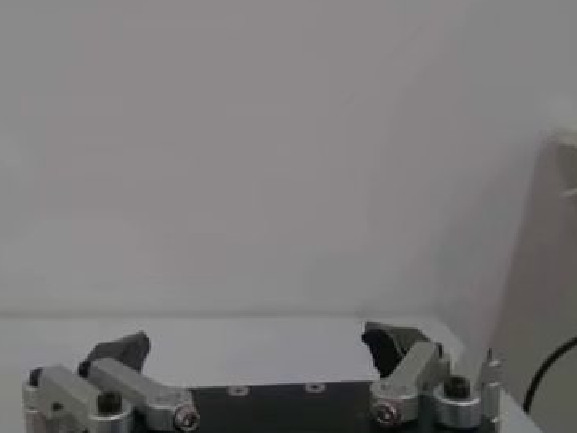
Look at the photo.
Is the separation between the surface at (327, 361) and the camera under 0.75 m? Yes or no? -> Yes.
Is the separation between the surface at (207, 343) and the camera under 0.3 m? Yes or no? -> No.
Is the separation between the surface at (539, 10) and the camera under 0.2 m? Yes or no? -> No.
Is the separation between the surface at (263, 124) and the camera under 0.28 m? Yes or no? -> No.
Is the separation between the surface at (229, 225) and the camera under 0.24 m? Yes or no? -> No.
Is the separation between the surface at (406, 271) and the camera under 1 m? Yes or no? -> Yes.
